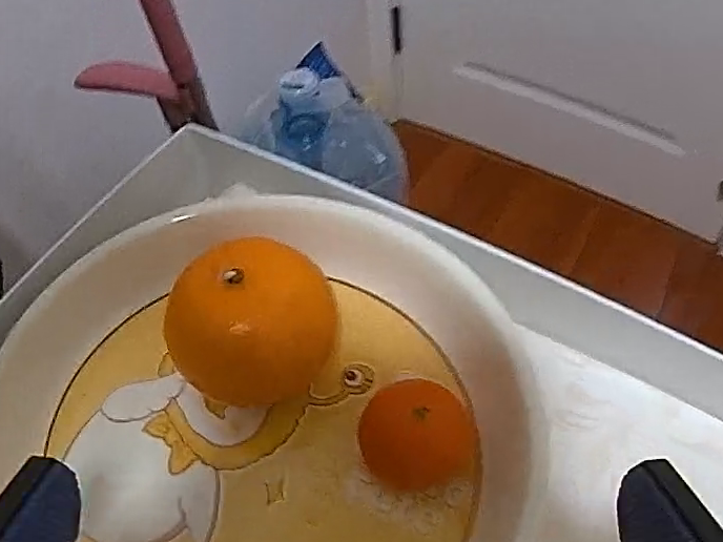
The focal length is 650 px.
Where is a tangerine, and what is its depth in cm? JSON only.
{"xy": [250, 309], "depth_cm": 20.4}
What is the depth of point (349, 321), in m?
0.251
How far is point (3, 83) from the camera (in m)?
0.641
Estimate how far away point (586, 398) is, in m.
0.227
